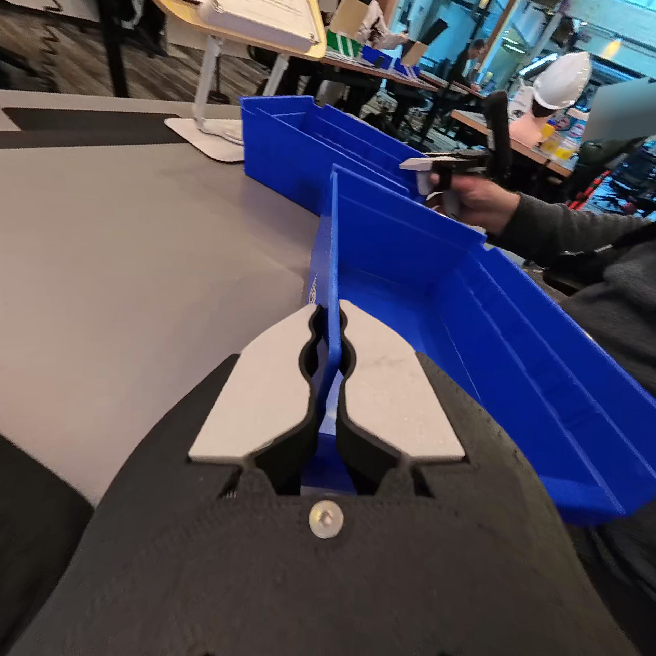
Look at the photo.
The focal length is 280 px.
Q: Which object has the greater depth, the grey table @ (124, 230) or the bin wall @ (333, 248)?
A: The grey table.
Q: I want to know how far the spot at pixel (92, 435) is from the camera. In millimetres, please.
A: 181 millimetres.
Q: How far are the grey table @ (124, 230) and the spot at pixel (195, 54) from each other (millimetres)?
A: 5148 millimetres.
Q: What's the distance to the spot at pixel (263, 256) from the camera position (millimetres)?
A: 348 millimetres.
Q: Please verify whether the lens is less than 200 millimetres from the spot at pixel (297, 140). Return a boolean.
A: False
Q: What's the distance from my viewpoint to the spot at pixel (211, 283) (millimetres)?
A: 294 millimetres.
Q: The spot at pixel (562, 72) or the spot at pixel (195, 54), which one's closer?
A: The spot at pixel (562, 72).
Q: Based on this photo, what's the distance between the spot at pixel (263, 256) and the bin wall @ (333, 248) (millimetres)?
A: 209 millimetres.
